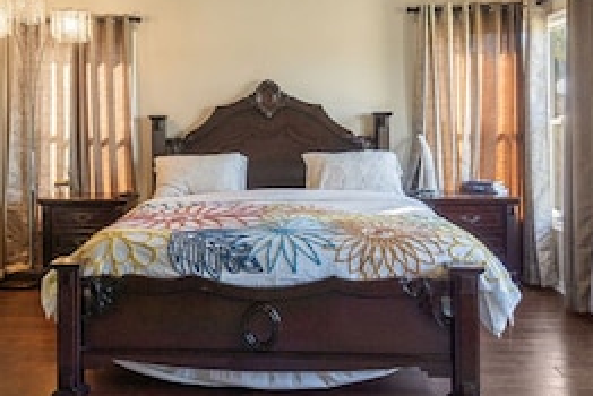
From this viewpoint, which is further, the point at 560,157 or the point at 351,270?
the point at 560,157

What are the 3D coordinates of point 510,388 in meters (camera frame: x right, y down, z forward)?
(0.93, 0.83, 2.85)

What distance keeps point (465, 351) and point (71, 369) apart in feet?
5.51

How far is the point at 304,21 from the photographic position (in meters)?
4.66

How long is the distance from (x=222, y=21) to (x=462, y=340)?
10.3 ft

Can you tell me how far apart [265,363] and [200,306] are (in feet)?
1.22

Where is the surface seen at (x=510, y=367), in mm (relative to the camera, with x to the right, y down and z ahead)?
(1013, 806, 3083)

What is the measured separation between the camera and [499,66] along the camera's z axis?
4623 mm

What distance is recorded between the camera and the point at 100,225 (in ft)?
13.8

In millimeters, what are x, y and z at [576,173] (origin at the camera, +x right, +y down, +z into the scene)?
(1722, -180, 3907)

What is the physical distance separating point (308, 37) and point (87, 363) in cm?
308

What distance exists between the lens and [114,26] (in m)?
4.49

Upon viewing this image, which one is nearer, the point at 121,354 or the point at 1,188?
the point at 121,354

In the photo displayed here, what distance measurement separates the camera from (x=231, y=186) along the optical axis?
169 inches

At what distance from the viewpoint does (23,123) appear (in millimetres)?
4446

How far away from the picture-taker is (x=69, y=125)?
457 cm

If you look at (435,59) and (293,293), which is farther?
(435,59)

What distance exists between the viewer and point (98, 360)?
2616mm

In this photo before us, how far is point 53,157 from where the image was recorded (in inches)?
180

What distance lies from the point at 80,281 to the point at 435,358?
1572 millimetres

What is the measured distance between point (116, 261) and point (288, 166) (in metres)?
2.18
